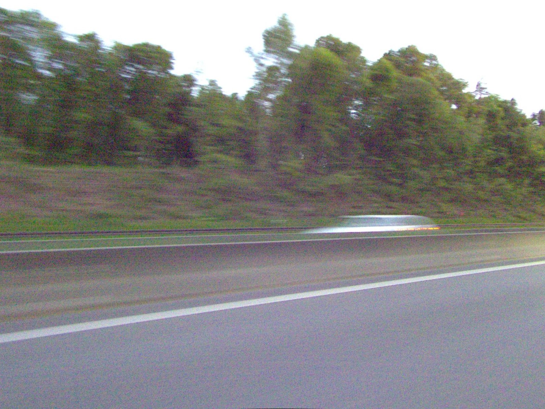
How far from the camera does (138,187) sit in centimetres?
3141

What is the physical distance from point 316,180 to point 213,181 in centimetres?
1202

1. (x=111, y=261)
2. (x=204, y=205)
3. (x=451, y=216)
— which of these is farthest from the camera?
(x=451, y=216)

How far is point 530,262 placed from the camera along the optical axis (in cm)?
976

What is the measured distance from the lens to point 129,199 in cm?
2950

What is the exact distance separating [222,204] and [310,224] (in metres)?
8.93

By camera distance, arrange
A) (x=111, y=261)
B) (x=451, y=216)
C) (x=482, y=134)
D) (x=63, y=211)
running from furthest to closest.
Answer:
(x=482, y=134) > (x=451, y=216) > (x=63, y=211) > (x=111, y=261)

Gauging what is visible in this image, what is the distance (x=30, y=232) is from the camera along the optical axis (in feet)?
72.6

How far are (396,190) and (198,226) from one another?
30.4 metres

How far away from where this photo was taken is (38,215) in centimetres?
2461

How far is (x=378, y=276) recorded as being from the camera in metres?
7.31

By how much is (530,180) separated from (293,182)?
2314 inches

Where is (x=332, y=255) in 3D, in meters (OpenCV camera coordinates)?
(1.27, 1.04, 7.00)

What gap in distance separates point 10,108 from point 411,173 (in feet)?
187

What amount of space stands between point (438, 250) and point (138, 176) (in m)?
27.3

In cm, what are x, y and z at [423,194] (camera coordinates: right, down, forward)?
(2253, -140, 4915)

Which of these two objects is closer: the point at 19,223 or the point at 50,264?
the point at 50,264

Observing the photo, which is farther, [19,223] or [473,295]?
[19,223]

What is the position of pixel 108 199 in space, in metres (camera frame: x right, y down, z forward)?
(-13.79, -0.35, 28.69)

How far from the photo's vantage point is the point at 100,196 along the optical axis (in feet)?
94.9

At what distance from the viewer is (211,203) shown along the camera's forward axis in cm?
3243

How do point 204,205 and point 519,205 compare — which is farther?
point 519,205

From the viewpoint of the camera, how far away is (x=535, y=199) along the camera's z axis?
68022 millimetres
